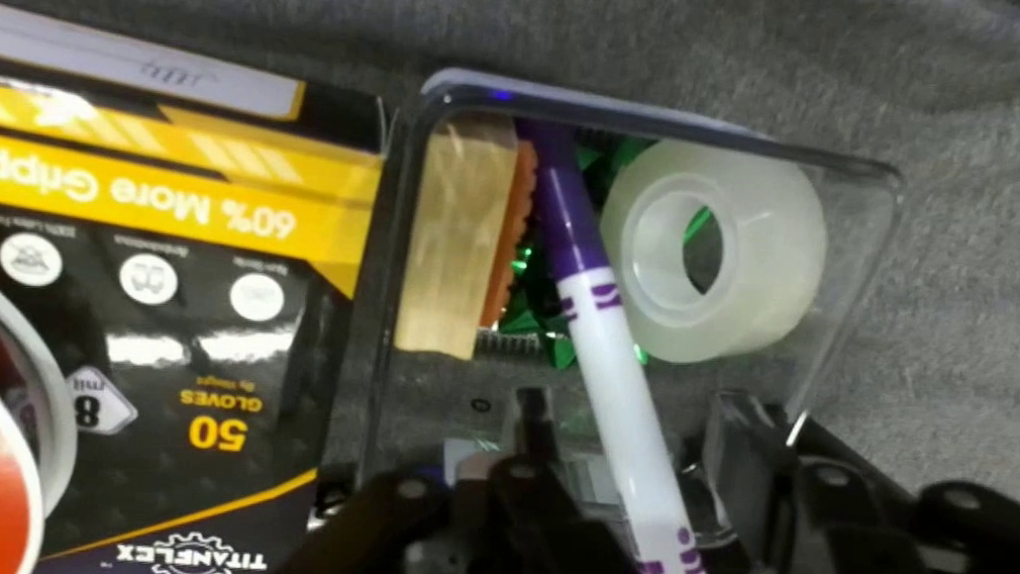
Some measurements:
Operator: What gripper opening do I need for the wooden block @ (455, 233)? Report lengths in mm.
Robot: 19 millimetres
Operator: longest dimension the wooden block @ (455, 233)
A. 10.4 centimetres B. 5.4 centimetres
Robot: B. 5.4 centimetres
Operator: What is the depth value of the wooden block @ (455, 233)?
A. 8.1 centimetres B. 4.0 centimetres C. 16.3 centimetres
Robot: C. 16.3 centimetres
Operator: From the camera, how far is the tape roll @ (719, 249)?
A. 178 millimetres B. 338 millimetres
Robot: A. 178 millimetres
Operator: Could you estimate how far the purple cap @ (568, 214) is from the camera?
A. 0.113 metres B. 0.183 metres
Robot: B. 0.183 metres
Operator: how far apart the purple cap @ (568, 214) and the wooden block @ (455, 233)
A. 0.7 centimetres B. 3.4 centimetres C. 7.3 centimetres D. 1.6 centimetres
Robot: B. 3.4 centimetres
